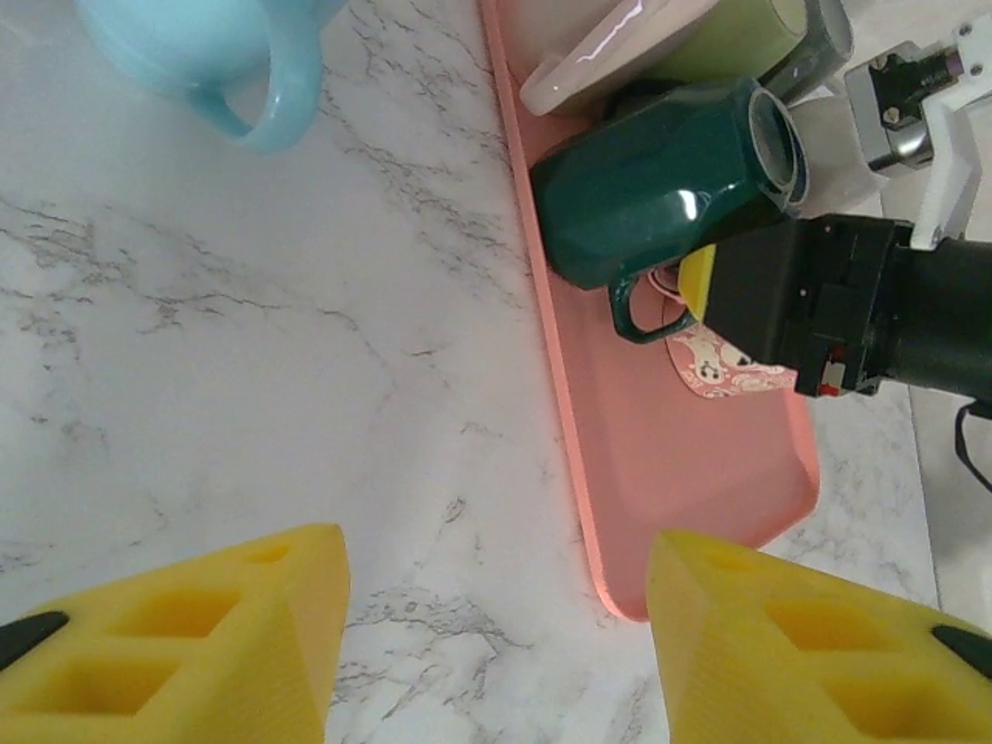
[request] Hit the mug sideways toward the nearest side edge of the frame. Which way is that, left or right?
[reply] right
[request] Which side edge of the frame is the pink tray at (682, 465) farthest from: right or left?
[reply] left
